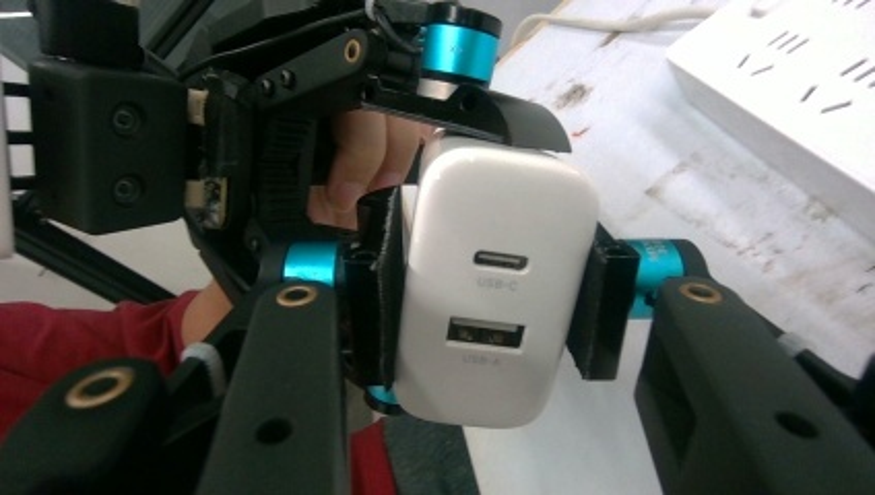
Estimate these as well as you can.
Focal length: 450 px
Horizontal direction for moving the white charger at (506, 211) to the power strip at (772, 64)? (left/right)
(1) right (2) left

(1) right

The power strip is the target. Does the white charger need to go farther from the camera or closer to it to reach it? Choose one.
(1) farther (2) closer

(1) farther

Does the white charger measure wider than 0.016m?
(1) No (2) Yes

(2) Yes

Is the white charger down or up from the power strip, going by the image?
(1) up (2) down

(2) down

